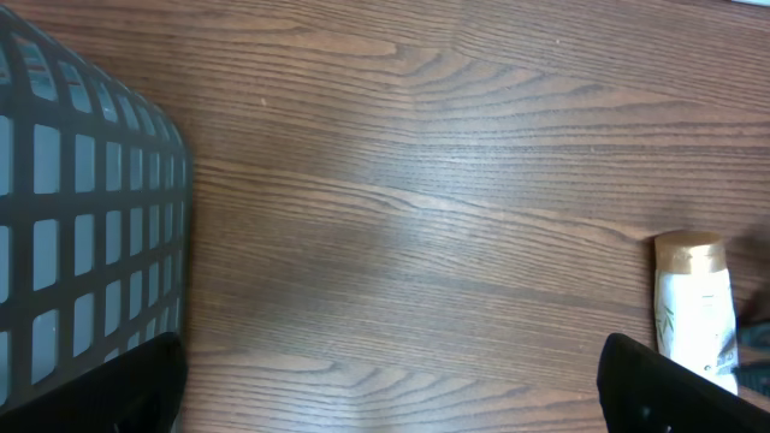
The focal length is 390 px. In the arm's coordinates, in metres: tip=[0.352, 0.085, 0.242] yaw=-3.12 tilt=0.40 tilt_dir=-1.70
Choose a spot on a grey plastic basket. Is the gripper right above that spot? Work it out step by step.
Grey plastic basket: at (98, 173)
Going straight down, the gripper lands at: (367, 240)
Gap right in the image ≈ -0.128 m
Gap up in the image ≈ 0.048 m
Image right, in the arm's axes = (cos(yaw), sin(yaw)) = (cos(-3.12), sin(-3.12)) = (-1.000, -0.022)
Image up, in the arm's axes = (-sin(yaw), cos(yaw)) = (0.022, -1.000)
Move = gap right × image right + gap up × image up = -0.128 × (-1.000, -0.022) + 0.048 × (0.022, -1.000) = (0.129, -0.045) m
Target = tip + move = (0.352, 0.085) + (0.129, -0.045) = (0.481, 0.040) m
Length of the move = √(0.129² + (-0.045)²) = 0.137 m
Lined up (within 0.02 m)? 0.137 ≥ 0.02, so no
